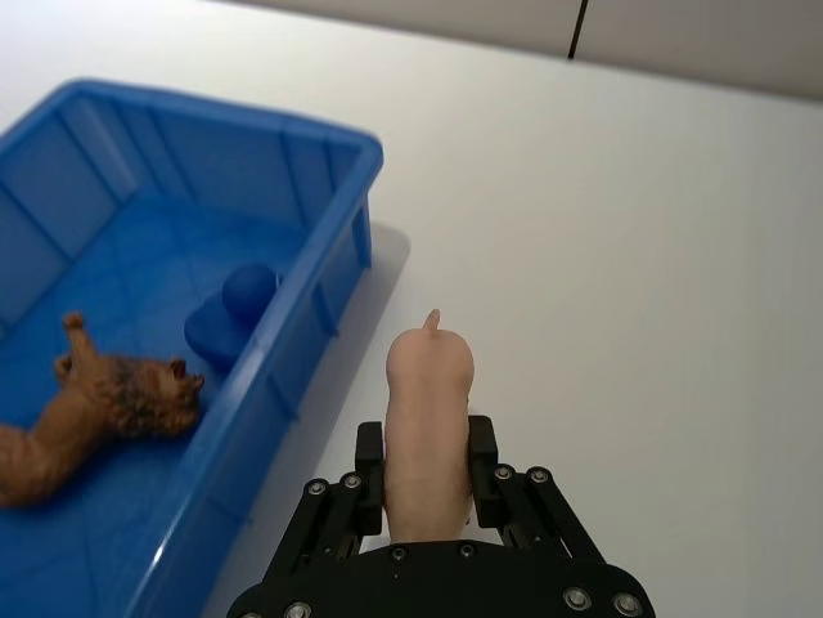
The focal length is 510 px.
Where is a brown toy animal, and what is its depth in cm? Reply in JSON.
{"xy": [430, 363], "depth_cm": 17.0}
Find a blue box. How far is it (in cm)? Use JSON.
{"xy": [138, 193], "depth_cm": 30.9}
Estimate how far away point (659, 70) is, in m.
0.39
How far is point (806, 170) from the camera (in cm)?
32.1
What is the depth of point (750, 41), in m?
0.35
